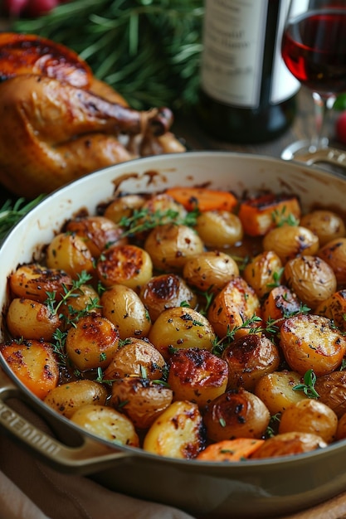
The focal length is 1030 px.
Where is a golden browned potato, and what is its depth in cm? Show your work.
Position in the image: (289, 445)
Edge pixels: (251, 455), (323, 439)
Apparent span = √((323 − 251)² + (455 − 439)²) = 74 px
Actual span ≈ 5.1 cm
Distance = focal length × actual span ÷ apparent span = 1030 × 5.1 ÷ 74 = 71.0 cm
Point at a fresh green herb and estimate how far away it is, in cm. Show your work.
Position in the image: (69, 294)
Edge pixels: (48, 308), (90, 278)
Apparent span = √((90 − 48)² + (308 − 278)²) = 52 px
Actual span ≈ 4.3 cm
Distance = focal length × actual span ÷ apparent span = 1030 × 4.3 ÷ 52 = 85.2 cm
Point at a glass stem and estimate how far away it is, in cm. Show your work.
Position in the image: (320, 120)
Edge pixels: (314, 151), (323, 96)
Apparent span = √((323 − 314)² + (151 − 96)²) = 56 px
Actual span ≈ 6.1 cm
Distance = focal length × actual span ÷ apparent span = 1030 × 6.1 ÷ 56 = 112.2 cm
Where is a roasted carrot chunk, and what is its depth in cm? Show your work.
Position in the image: (203, 198)
Edge pixels: (166, 192), (236, 203)
Apparent span = √((236 − 166)² + (203 − 192)²) = 71 px
Actual span ≈ 6.8 cm
Distance = focal length × actual span ÷ apparent span = 1030 × 6.8 ÷ 71 = 98.6 cm
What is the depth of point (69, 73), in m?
1.022
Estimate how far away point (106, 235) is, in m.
0.919
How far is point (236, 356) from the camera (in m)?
0.791
